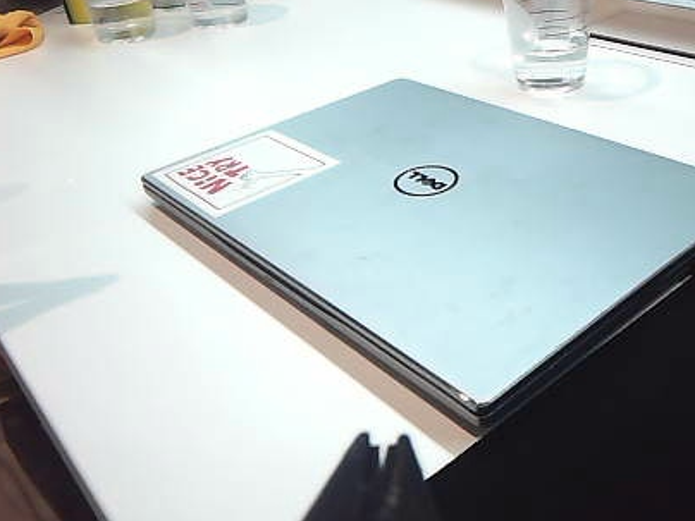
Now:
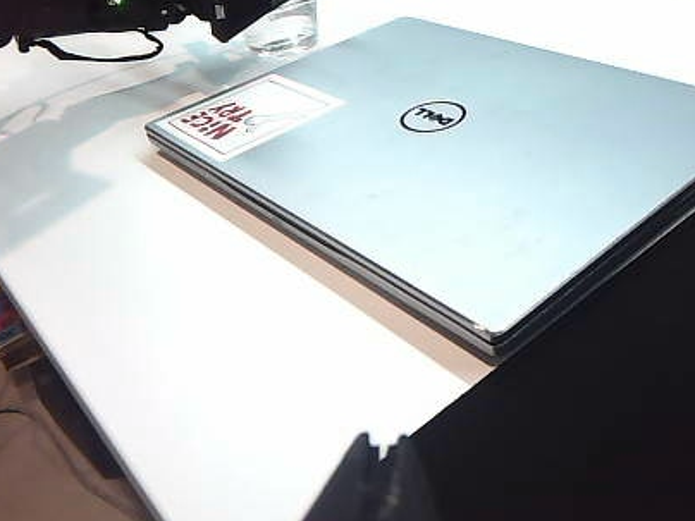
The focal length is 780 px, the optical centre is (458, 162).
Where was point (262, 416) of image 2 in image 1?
[248, 479]
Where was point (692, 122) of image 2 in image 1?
[677, 199]
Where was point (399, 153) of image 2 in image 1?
[392, 216]
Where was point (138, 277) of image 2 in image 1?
[129, 330]
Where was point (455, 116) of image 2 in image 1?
[447, 181]
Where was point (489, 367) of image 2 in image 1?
[474, 437]
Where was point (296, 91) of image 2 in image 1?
[293, 149]
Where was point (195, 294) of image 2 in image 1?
[185, 350]
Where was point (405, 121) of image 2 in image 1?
[398, 184]
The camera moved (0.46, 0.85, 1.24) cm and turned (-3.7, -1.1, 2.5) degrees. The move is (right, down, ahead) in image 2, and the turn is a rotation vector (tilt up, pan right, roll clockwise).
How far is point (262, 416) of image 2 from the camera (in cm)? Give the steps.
In image 1: (248, 479)
Lens distortion: small
Corrected for the turn = (248, 479) rotated by (3.7, 1.1, -2.5) degrees = (281, 429)
Parallax in x = 281 - 262 = 19 px
Pixels from centre = 281 - 458 = -177 px
Depth = (focal length · move right - pixels from centre · move ahead) / parallax = (780 · 0.46 - (-177) · 1.24) / 19 = (358.8 - (-219.48)) / 19 = 578.28 / 19 = 30.4 cm
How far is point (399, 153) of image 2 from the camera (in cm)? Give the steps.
In image 1: (392, 216)
Lens distortion: small
Corrected for the turn = (392, 216) rotated by (3.7, 1.1, -2.5) degrees = (409, 168)
Parallax in y = 168 - 153 = 15 px
Pixels from centre = 168 - 162 = 6 px
Depth = (focal length · move down - pixels from centre · move ahead) / parallax = (780 · 0.85 - 6 · 1.24) / 15 = (663 - 7.44) / 15 = 655.56 / 15 = 43.7 cm
